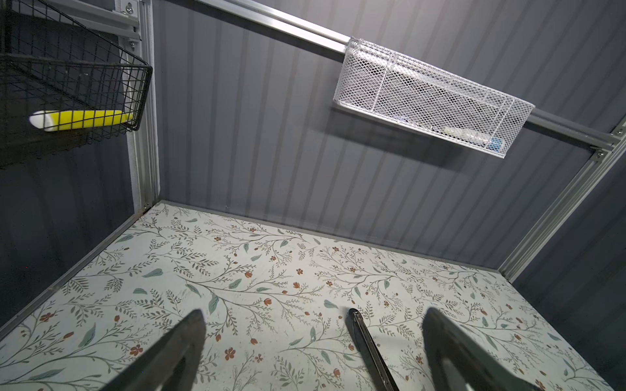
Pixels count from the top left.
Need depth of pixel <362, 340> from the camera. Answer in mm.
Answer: The camera is 391 millimeters from pixel <362, 340>.
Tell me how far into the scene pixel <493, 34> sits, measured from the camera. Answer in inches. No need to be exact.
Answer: About 19 inches.
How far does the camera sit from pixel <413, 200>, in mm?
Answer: Pixel <413, 200> sits about 674 millimeters away.
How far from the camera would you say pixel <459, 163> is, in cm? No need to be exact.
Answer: About 63 centimeters from the camera.
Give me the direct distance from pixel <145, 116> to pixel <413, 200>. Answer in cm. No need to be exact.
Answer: That's roughly 75 centimeters.
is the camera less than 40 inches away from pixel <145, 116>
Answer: yes
